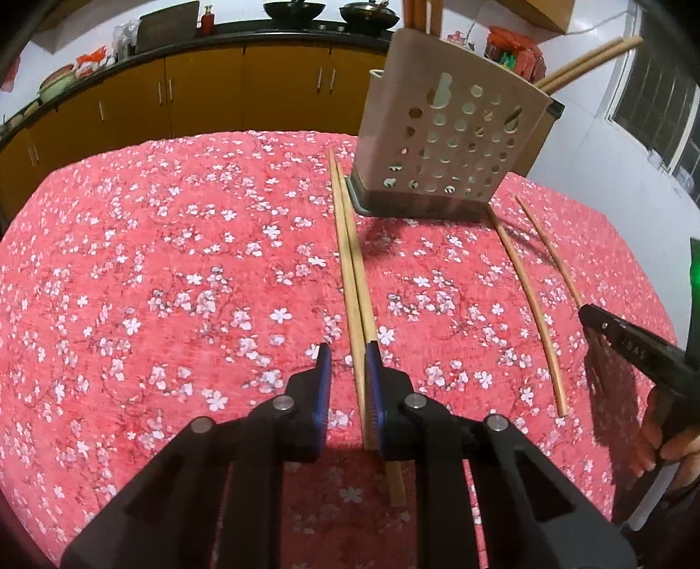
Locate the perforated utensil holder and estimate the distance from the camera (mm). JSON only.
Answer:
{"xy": [446, 131], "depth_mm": 155}

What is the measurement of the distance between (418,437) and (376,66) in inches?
54.93

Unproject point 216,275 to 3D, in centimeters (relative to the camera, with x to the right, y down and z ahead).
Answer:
(-8.1, -0.7, 15.1)

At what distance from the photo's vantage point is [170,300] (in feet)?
0.440

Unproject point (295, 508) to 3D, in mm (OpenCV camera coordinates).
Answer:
(-24, 98, 86)

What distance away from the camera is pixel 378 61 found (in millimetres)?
929

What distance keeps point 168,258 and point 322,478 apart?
16.1cm

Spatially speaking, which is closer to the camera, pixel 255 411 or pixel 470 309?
pixel 255 411

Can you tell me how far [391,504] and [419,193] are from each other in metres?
0.210

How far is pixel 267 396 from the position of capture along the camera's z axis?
0.381 ft

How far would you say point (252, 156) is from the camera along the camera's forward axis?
240 mm

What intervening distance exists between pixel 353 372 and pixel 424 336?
4.9 centimetres

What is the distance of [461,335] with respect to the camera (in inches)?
6.19

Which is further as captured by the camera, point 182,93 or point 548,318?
point 182,93

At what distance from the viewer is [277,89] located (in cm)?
96.7

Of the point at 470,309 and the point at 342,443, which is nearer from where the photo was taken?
the point at 342,443

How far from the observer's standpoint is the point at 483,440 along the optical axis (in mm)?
62

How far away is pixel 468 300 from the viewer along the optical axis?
0.175 metres
